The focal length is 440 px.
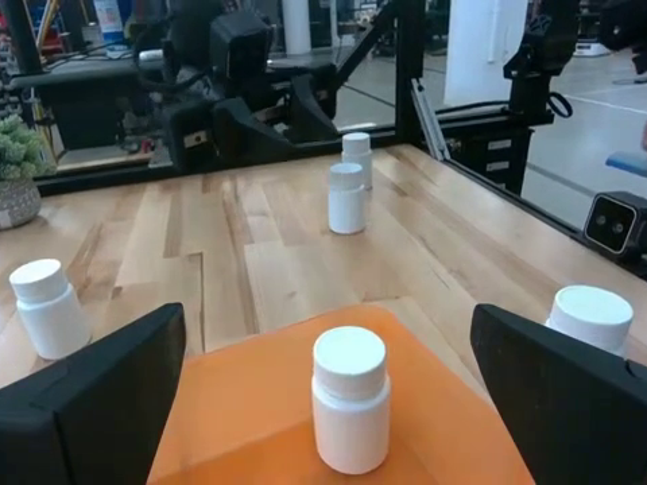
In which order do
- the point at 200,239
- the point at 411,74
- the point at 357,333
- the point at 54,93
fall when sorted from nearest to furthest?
the point at 357,333, the point at 200,239, the point at 411,74, the point at 54,93

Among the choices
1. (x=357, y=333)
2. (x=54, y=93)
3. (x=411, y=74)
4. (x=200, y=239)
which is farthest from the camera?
(x=54, y=93)

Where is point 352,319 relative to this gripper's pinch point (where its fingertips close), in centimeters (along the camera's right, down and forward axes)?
(2.1, 4.3, 24.7)

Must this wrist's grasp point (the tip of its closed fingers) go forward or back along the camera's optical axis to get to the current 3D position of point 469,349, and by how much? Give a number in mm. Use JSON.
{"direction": "forward", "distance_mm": 213}

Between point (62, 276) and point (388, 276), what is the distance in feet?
0.90

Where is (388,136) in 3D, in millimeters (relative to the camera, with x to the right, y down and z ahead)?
(112, -184, 771)

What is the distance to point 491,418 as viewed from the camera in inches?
10.51

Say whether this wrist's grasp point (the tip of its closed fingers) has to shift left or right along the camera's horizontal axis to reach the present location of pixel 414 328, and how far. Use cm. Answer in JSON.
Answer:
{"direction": "right", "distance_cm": 6.8}

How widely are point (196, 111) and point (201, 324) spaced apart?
184 millimetres

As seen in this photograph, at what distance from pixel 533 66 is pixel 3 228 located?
0.88 m

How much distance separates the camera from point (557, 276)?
1.301 ft

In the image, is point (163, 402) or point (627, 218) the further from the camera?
point (627, 218)

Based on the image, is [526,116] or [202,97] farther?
[526,116]

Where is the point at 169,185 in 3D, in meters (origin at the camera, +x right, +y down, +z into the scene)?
(-0.239, -0.088, 0.658)

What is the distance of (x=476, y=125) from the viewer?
791mm

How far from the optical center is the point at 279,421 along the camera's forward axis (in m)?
0.27

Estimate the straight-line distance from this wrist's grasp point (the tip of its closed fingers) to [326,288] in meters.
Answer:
0.29

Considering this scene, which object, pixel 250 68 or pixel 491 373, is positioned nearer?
pixel 491 373

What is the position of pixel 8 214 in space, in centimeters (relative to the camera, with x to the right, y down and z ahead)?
(-41.3, -3.6, 54.0)

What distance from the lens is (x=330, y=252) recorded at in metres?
0.46

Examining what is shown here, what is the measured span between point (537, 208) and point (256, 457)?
16.53 inches

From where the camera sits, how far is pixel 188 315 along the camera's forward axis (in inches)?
14.69

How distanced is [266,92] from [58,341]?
270 millimetres

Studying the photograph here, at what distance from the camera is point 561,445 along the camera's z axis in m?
0.08

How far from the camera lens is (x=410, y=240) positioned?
1.547ft

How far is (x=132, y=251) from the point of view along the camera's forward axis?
1.579 feet

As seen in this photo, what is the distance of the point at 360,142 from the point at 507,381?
456 mm
